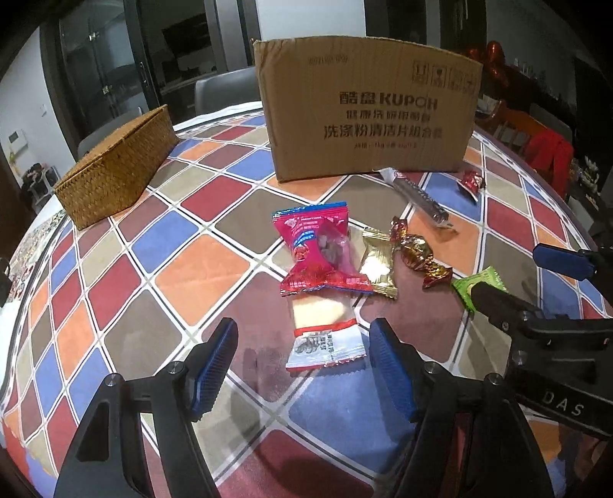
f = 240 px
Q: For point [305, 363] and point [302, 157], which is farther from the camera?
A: For point [305, 363] versus point [302, 157], the deeper object is point [302, 157].
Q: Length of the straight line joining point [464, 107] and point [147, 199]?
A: The segment joining point [464, 107] and point [147, 199] has a length of 41.0 cm.
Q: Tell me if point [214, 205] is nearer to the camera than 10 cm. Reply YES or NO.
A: NO
